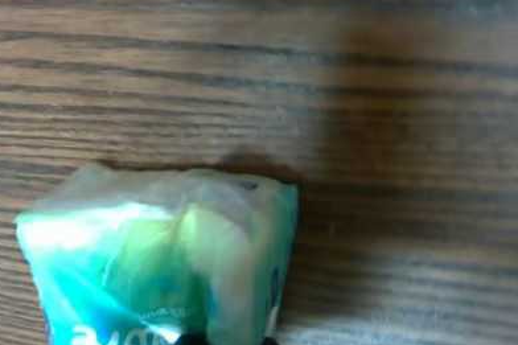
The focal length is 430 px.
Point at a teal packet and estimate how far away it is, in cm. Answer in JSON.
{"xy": [157, 246], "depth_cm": 8.9}
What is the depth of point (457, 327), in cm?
9.2
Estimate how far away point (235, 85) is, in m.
0.086
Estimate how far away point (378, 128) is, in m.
0.082
